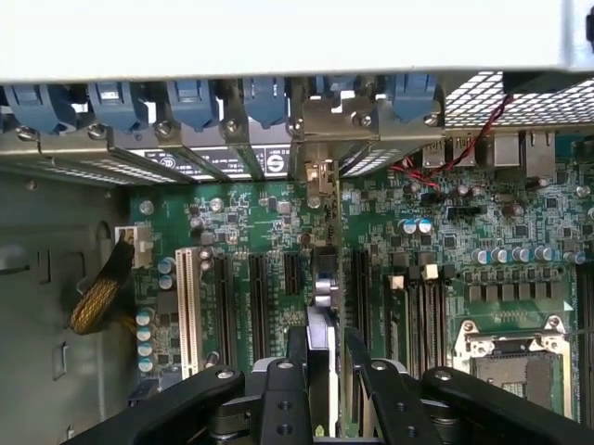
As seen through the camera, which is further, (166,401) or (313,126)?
(313,126)

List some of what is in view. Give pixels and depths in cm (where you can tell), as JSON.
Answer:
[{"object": "gpu", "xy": [322, 320]}, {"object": "green motherboard", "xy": [251, 213], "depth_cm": 21.9}]

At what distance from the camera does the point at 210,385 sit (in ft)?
0.314

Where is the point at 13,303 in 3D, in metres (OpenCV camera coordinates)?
(-0.104, 0.028, 0.133)

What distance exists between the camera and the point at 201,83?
96mm

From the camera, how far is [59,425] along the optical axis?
0.512 feet

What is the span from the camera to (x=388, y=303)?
8.75 inches

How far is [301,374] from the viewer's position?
104 millimetres

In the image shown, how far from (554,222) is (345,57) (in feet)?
0.726

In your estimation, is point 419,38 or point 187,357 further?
point 187,357

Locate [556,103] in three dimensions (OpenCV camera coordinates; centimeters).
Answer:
(10.6, -5.0, 14.7)

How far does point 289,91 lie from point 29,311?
0.130 m

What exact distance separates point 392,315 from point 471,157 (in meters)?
0.104

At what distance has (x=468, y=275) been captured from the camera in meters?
0.225

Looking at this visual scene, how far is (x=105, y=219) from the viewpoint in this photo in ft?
0.667

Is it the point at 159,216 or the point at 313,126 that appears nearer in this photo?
the point at 313,126

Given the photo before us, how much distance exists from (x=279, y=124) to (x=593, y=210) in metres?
0.227

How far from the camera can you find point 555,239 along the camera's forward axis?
0.227m
